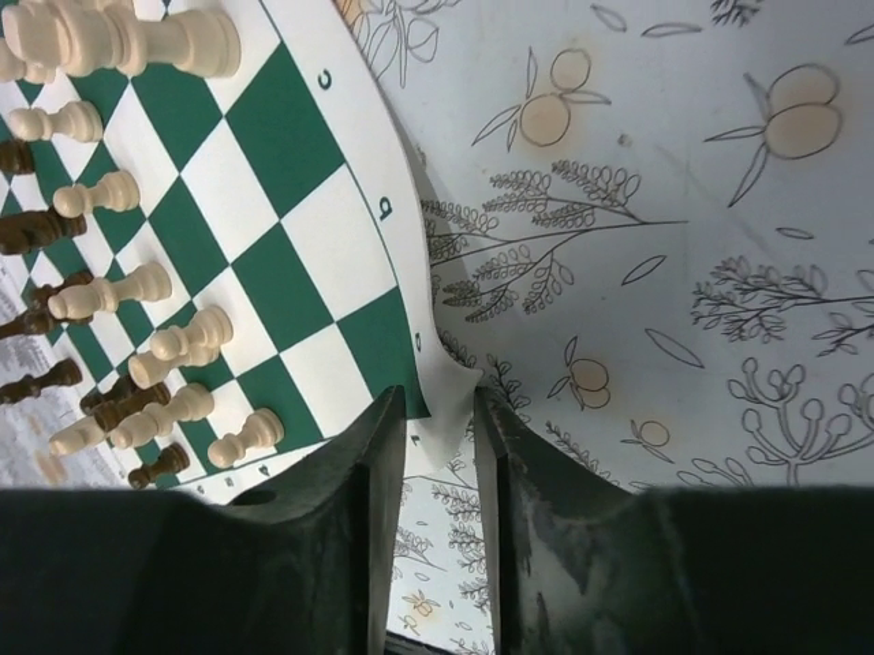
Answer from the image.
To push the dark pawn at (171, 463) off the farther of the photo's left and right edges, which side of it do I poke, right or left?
left

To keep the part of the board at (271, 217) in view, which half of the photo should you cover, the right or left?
right

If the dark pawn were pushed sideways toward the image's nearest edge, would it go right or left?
left

